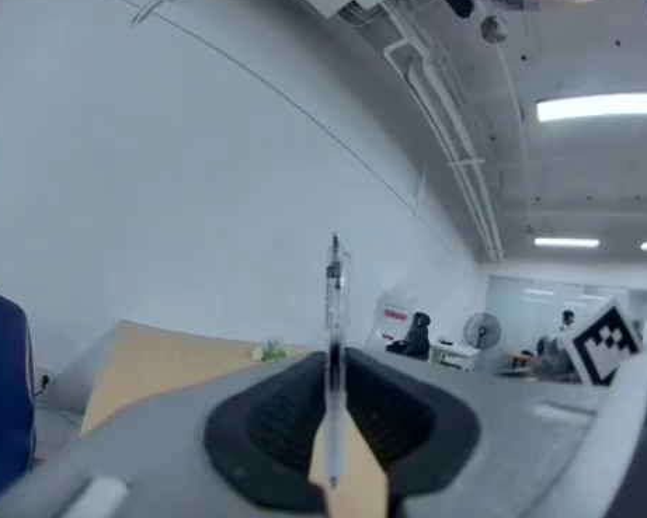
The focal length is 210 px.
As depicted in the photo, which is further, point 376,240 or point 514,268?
point 514,268

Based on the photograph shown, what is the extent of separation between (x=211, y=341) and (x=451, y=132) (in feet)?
8.08

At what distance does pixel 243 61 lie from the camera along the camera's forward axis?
0.87 m

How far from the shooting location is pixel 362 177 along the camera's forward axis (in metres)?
1.54

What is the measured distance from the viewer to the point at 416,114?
2096 mm

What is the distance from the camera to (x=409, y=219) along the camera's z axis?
2.02m

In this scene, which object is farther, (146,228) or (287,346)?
(287,346)

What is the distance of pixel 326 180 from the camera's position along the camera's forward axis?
1.32 m

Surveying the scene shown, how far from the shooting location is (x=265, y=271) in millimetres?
1117

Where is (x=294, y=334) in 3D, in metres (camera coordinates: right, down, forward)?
(-0.180, 0.466, 1.262)

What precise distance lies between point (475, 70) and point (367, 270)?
248.2cm

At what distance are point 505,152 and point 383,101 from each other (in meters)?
2.35

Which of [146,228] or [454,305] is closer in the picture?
[146,228]

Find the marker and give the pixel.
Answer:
(334, 312)

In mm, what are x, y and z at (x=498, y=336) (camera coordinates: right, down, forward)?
(3640, 1666, 3566)

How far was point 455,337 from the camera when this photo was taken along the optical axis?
11.658ft

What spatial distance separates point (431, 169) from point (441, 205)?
52.5 centimetres

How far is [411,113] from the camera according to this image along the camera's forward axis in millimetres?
2026
